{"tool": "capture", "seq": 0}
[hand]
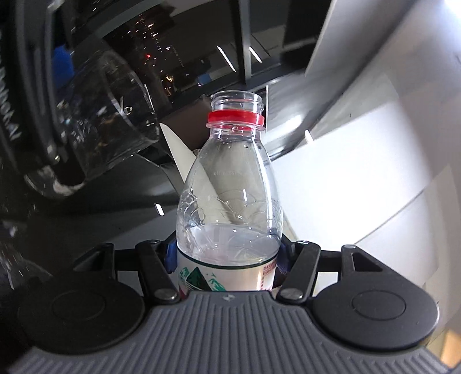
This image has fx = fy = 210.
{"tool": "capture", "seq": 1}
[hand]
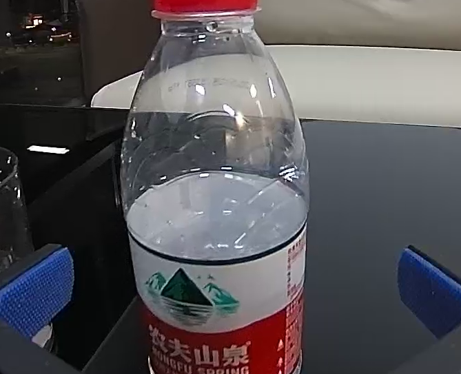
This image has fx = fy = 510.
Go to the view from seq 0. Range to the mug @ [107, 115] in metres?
0.11

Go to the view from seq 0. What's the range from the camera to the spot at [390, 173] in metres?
1.41

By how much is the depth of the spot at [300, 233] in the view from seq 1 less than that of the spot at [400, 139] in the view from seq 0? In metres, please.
1.26

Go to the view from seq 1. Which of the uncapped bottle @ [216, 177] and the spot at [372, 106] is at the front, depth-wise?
uncapped bottle @ [216, 177]

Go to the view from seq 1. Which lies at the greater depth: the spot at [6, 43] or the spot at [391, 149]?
spot at [6, 43]

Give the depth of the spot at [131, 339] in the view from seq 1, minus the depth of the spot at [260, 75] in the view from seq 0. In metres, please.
-1.82

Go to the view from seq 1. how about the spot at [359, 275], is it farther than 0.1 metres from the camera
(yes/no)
yes

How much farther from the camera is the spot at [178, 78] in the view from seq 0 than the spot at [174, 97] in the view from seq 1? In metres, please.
1.54

